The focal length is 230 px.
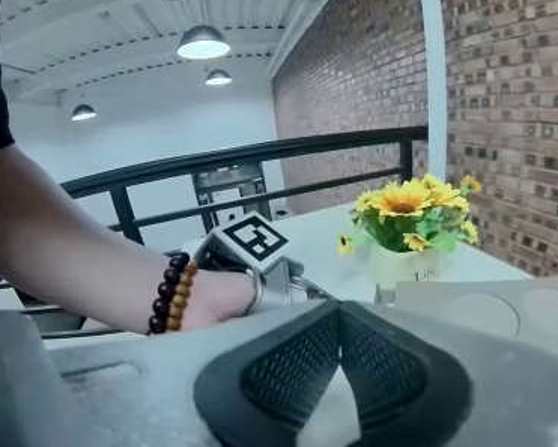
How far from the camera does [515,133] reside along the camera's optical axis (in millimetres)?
548

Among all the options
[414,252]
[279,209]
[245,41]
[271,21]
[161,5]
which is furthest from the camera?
[279,209]

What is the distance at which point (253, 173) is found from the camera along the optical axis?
6.176 meters

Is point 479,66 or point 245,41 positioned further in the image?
point 245,41

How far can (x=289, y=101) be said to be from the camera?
377.5 centimetres

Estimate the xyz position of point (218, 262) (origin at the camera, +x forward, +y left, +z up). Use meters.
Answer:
(0.259, 0.066, -0.043)

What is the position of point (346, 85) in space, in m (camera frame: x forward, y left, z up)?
(1.774, -0.568, 1.264)

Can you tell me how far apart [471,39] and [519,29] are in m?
0.247

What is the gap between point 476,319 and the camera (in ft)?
0.561

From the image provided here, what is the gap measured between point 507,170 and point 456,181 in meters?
0.308

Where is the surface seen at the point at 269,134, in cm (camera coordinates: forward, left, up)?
(533.7, 28.0, 212.4)

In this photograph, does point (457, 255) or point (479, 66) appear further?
point (479, 66)

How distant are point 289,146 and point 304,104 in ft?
8.269

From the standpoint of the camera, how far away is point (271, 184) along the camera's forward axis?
6.264 meters

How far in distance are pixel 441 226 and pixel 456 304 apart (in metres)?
0.117

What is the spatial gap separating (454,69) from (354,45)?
1.083 m

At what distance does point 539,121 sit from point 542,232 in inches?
18.26

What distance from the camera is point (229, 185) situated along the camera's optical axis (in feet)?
20.581

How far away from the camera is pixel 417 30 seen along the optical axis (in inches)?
33.18

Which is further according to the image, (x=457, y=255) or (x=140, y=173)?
(x=140, y=173)

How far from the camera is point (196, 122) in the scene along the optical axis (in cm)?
491.4

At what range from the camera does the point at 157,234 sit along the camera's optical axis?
17.013 ft

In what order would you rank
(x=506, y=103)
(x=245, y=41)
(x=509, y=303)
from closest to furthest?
(x=509, y=303) < (x=506, y=103) < (x=245, y=41)
